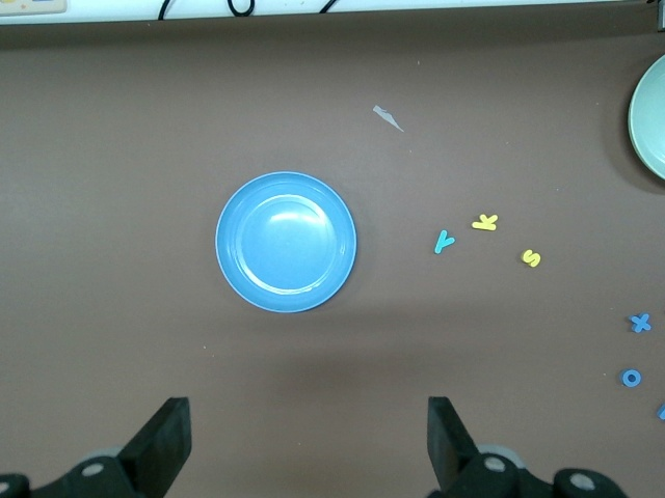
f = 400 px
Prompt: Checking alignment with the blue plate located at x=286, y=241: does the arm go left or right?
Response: Easy: left.

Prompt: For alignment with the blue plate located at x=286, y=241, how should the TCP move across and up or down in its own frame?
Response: You'd move 2.4 inches left and 1.7 inches up.

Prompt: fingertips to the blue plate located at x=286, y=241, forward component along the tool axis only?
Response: It's 16.6 inches.

